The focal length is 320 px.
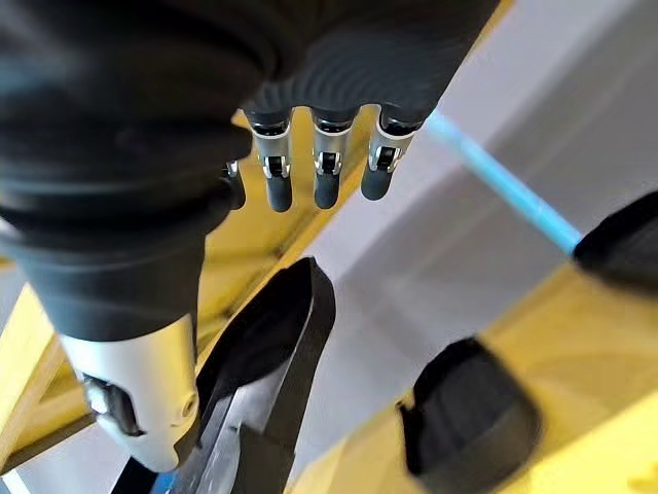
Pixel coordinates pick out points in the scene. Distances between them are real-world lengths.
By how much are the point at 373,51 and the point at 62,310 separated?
0.272 feet

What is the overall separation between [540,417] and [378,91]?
27.5 cm

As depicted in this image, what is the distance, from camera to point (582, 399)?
229mm

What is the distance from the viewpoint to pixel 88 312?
0.061 meters

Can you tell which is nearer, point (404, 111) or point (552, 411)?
point (404, 111)

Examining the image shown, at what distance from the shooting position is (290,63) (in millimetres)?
61

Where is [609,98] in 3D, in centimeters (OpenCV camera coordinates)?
(56.9, -31.5, 61.8)

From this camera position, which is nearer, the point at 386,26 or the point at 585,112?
the point at 386,26

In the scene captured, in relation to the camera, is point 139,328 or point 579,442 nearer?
point 139,328

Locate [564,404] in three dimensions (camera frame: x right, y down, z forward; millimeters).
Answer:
(184, 105, 238)

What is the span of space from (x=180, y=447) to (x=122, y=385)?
0.033 metres

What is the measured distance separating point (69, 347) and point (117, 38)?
6.0cm

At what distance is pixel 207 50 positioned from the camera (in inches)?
1.81

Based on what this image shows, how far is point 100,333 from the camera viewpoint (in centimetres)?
6.4

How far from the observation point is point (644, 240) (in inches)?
10.70

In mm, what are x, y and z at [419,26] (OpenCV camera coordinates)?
(22, -49, 67)

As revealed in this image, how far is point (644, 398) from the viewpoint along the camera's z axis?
0.192 metres

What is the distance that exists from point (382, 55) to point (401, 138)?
7.0 centimetres

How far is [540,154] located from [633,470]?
2.262ft

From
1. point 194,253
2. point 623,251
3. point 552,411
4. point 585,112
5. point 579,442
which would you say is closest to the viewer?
point 194,253

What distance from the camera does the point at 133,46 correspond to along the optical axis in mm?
40

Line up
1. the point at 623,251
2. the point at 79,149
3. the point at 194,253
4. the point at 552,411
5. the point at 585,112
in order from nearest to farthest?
the point at 79,149, the point at 194,253, the point at 552,411, the point at 623,251, the point at 585,112

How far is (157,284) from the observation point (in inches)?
2.45
